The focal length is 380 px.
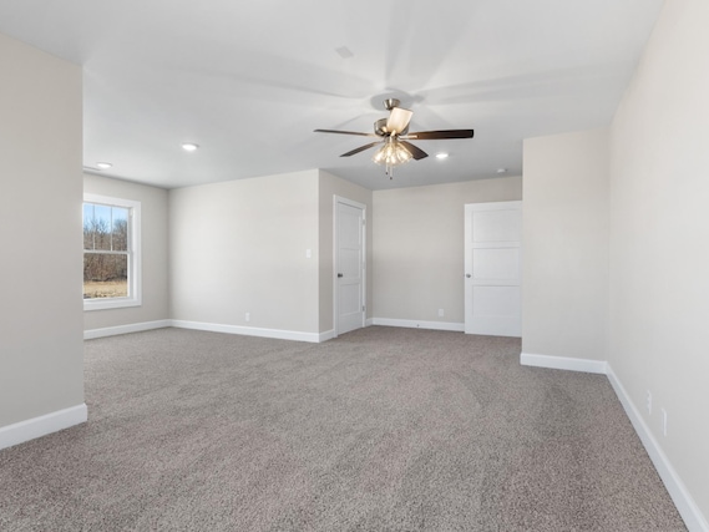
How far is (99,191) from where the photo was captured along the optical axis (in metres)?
5.56

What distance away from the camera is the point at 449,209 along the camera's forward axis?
6.16 metres

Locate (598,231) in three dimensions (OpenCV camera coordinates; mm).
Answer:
(2349, -335, 3646)

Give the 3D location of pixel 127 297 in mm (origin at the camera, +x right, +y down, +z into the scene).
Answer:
(-3671, 505, 6034)

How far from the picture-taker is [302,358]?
434 cm

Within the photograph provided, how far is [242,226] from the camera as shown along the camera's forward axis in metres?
5.85

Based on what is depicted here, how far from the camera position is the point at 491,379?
3.52m

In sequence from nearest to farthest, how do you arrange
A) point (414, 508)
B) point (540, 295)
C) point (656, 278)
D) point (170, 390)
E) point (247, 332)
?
point (414, 508), point (656, 278), point (170, 390), point (540, 295), point (247, 332)

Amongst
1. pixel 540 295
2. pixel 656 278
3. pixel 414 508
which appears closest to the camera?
pixel 414 508

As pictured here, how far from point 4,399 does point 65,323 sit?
1.72 ft

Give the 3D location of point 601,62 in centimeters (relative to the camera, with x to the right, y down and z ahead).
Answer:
(164, -135, 253)

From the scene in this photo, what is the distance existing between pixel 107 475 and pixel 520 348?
175 inches

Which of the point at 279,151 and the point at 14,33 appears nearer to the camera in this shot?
the point at 14,33

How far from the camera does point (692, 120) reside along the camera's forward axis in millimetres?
1599

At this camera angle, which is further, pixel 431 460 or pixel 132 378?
pixel 132 378

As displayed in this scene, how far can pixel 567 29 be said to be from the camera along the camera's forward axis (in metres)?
2.17

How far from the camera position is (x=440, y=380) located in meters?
3.49

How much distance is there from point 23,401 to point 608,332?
462 cm

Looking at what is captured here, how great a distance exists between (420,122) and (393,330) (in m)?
3.50

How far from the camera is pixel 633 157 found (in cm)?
263

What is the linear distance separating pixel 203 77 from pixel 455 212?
4400mm

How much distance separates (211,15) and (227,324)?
15.6 ft

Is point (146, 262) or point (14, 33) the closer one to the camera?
point (14, 33)
